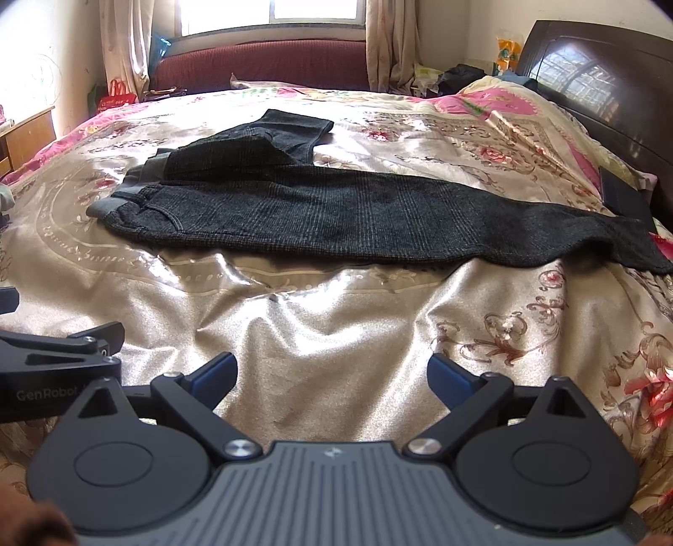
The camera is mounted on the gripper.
the surface at <535, 174> distance from viewpoint ... 52.3 centimeters
the surface at <424, 48> ↔ the surface at <329, 18> distance ... 76.9 centimeters
the surface at <226, 441> depth value ... 5.7 centimeters
spatial distance the surface at <120, 389> to the surface at <568, 188> ... 70.3 centimeters
closest between the surface at <500, 109> and the surface at <424, 48> ... the surface at <500, 109>
distance from the surface at <535, 174> to the surface at <226, 441> ... 69.3 centimeters
which farther the surface at <568, 188> or the surface at <329, 18> ... the surface at <329, 18>
sensor-to-surface at <120, 389> distance ... 6.9 centimeters
